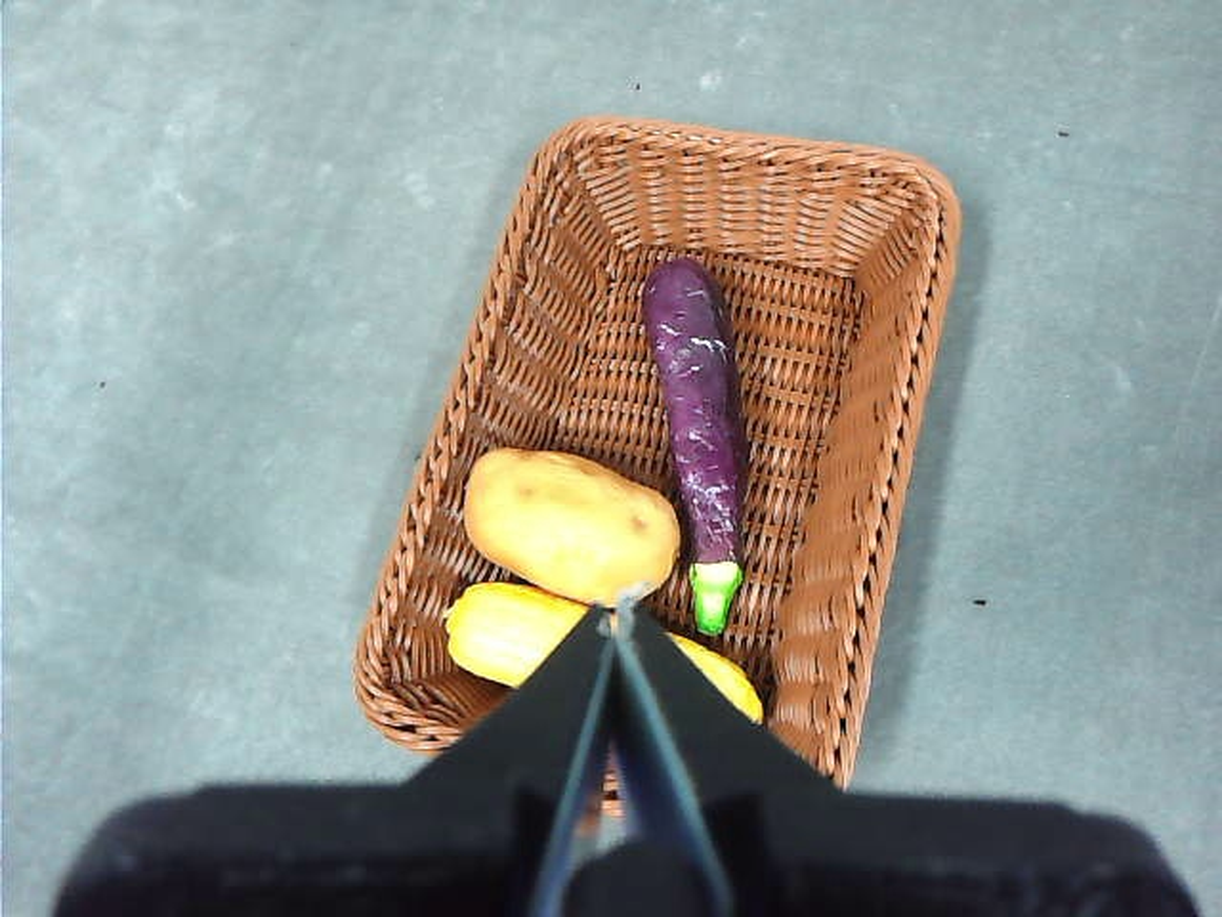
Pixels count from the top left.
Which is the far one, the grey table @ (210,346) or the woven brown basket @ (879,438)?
the grey table
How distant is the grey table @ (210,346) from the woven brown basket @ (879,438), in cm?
about 35.9 cm
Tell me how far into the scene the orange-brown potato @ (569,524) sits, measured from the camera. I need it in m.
about 0.342 m
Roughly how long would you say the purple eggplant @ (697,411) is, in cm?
about 15.4 cm
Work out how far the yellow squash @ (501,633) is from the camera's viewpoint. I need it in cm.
about 34.8 cm
